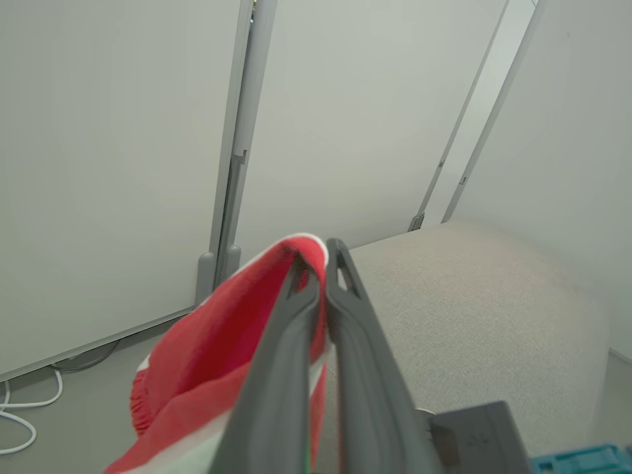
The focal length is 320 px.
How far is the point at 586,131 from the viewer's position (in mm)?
1025

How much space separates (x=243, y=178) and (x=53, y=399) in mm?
591

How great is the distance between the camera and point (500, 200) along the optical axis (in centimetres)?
128.6

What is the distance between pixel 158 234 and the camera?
0.684m

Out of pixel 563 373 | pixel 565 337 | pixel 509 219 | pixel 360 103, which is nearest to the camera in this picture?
pixel 563 373

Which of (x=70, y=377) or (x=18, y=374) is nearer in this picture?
(x=18, y=374)

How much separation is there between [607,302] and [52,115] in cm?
132.4

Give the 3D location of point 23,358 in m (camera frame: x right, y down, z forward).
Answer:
(-0.547, 0.228, 0.606)

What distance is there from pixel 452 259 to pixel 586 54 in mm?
908

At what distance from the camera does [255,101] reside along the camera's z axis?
679 millimetres

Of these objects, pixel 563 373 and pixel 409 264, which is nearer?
pixel 563 373

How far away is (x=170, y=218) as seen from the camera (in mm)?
685

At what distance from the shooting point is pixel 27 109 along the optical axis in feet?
1.454

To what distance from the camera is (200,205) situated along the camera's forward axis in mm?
719

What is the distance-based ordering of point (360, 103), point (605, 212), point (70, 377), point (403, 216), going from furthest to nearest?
point (403, 216)
point (605, 212)
point (360, 103)
point (70, 377)

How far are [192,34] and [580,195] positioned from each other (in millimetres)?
1280

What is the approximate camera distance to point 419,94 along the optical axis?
1.061 metres

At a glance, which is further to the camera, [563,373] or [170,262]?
[170,262]

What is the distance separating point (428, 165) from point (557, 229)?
1.801ft

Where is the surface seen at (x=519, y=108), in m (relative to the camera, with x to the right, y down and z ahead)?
(0.780, -0.492, 1.167)

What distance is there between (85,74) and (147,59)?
0.307ft

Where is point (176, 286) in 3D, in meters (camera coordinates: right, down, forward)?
(-0.331, 0.119, 0.786)

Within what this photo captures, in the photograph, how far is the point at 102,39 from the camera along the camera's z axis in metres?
0.461
